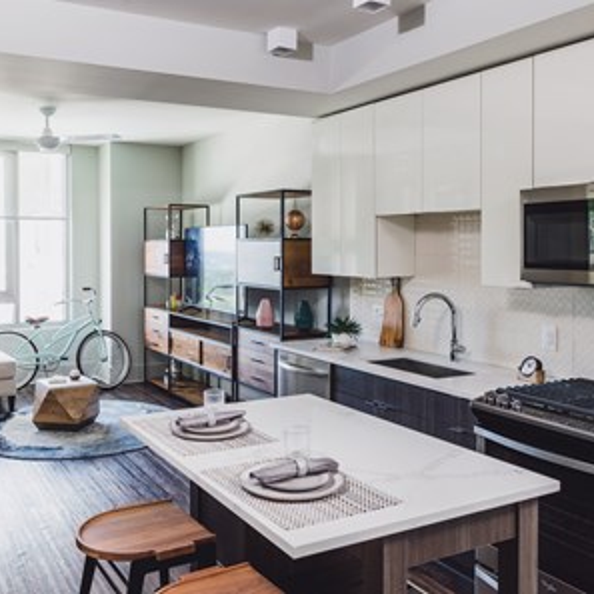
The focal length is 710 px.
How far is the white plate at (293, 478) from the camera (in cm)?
177.8
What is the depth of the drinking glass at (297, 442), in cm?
215.4
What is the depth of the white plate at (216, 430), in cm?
231.3
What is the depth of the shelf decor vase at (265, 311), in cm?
547.3
